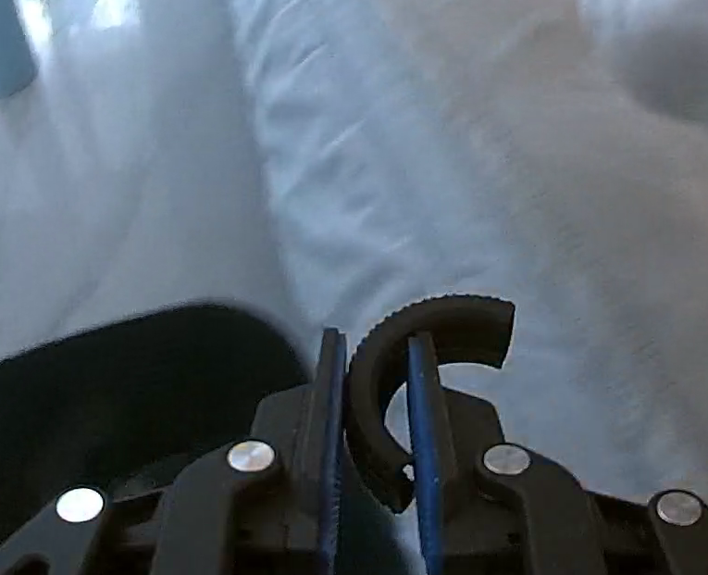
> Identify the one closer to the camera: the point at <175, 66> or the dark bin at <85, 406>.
dark bin at <85, 406>
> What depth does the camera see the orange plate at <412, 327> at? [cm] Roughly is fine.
can't see any orange plate
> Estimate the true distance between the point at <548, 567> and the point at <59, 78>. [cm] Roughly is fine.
85
